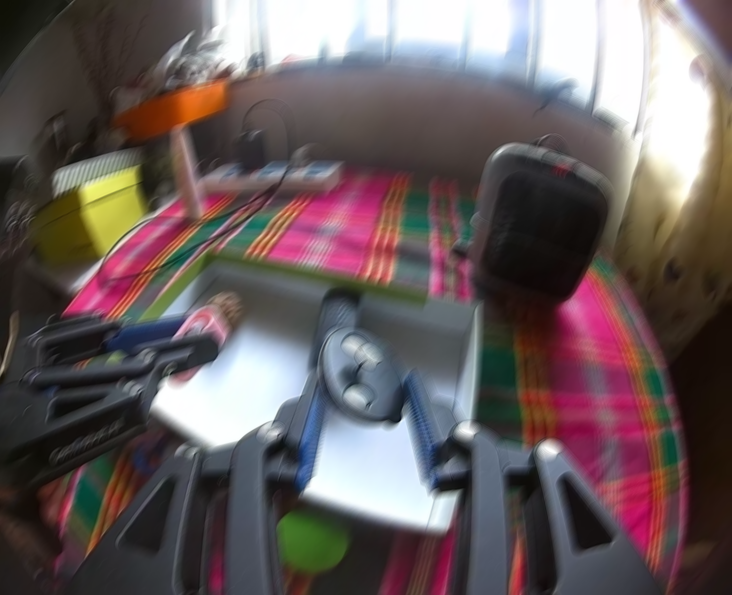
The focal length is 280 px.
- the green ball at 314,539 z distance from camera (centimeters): 9.3
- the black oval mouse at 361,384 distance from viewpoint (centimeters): 10.8
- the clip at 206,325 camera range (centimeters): 14.3
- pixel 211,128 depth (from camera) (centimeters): 48.1
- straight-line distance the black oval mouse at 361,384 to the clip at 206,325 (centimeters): 9.8
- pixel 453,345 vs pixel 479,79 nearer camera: pixel 453,345
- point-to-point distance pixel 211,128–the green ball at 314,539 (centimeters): 72.2
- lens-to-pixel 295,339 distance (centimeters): 20.7
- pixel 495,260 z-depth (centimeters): 22.2
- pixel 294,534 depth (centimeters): 9.4
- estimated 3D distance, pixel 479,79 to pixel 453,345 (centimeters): 49.4
